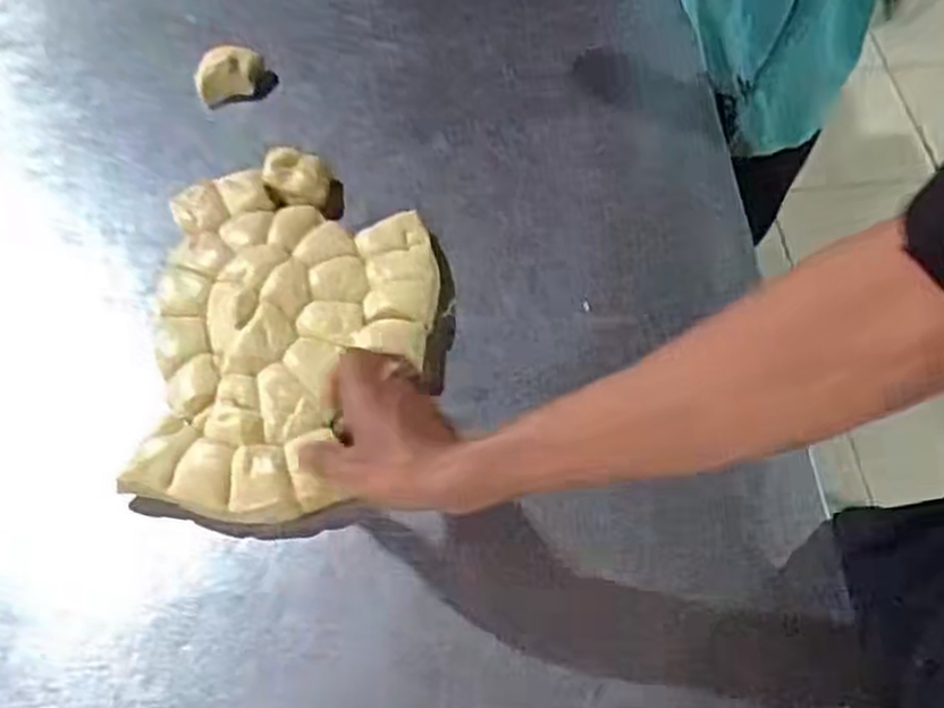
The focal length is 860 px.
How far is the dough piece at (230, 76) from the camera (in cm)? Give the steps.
Opposite edges: (194, 74), (265, 74)
Real size ≈ 6.4 cm
Size in pixels = 265 - 194 = 71 px
Depth = focal length * real size / size in pixels = 860 * 6.4 / 71 = 77.5 cm
